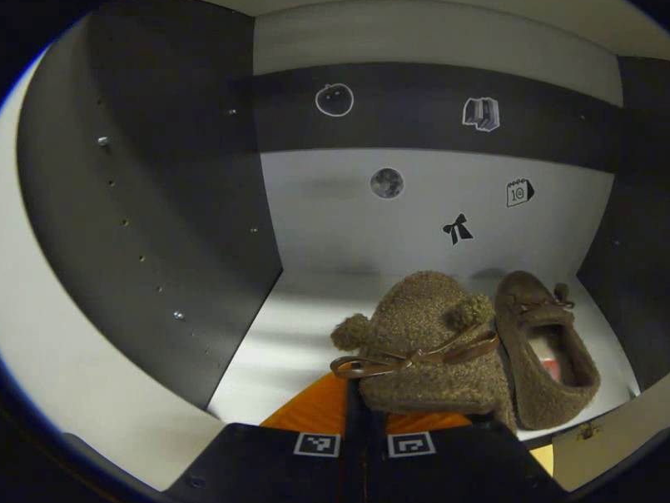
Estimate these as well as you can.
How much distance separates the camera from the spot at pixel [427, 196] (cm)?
30.2 centimetres
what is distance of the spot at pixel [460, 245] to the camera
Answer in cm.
33.3 centimetres
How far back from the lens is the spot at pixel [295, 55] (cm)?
22.4 centimetres
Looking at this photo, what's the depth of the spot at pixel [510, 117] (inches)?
8.5 inches
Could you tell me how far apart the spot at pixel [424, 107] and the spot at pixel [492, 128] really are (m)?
0.083 metres
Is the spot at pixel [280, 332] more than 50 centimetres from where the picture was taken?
no
